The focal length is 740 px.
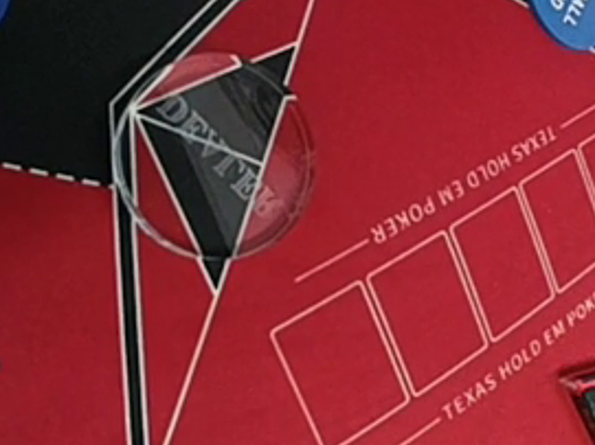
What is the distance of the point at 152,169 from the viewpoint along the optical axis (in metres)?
0.208

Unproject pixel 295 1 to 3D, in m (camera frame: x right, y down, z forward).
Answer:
(0.000, -0.072, 0.234)

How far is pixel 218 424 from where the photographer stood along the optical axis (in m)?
0.216

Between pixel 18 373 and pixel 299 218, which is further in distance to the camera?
pixel 299 218

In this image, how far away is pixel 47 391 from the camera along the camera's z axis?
0.195 meters

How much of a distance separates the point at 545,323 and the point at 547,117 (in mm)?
78

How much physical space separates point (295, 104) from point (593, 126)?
137 mm

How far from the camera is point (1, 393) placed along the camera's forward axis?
0.189 metres

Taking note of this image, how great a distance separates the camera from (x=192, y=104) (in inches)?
8.36

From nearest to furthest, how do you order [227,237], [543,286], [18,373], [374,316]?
[18,373]
[227,237]
[374,316]
[543,286]

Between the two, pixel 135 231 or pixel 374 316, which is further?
pixel 374 316

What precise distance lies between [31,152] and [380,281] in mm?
117

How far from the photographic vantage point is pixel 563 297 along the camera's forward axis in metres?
0.276

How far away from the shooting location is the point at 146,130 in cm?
20.8

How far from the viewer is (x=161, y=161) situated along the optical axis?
0.687 feet

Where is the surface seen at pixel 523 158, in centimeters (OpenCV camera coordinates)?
(8.5, -2.3, 27.1)

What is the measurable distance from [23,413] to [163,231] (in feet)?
0.216
